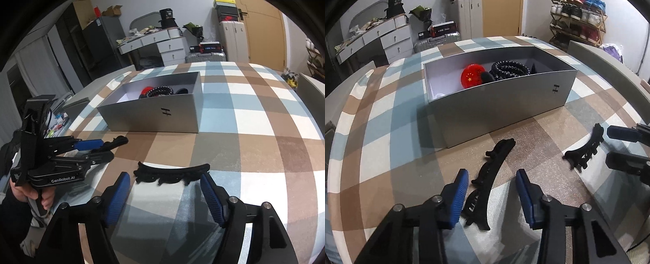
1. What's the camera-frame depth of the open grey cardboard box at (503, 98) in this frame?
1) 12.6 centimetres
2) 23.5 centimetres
1
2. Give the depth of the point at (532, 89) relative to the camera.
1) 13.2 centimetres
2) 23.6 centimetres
1
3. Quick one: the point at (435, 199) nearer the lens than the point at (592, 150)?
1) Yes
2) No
1
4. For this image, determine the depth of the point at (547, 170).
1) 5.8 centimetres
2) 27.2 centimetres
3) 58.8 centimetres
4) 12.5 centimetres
4
